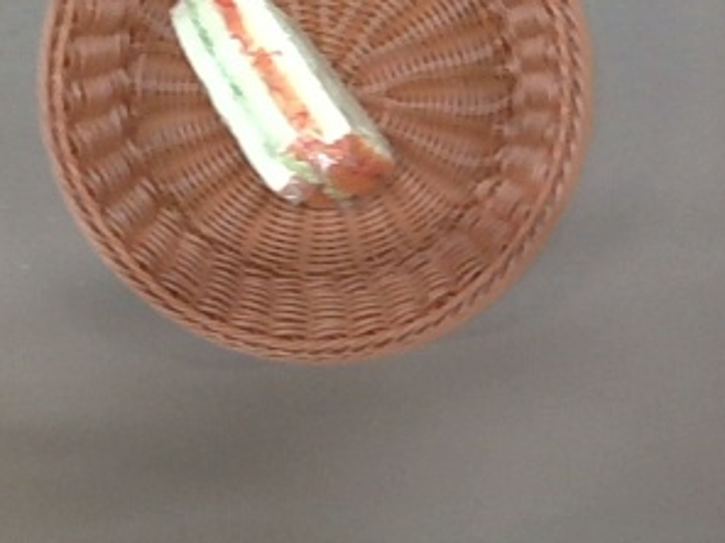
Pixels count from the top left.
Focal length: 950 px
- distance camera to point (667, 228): 580 millimeters
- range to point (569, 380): 605 millimeters
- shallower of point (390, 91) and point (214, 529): point (390, 91)
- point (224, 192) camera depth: 561 millimeters
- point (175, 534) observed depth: 631 millimeters
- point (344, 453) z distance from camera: 617 millimeters
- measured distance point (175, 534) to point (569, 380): 280 millimeters
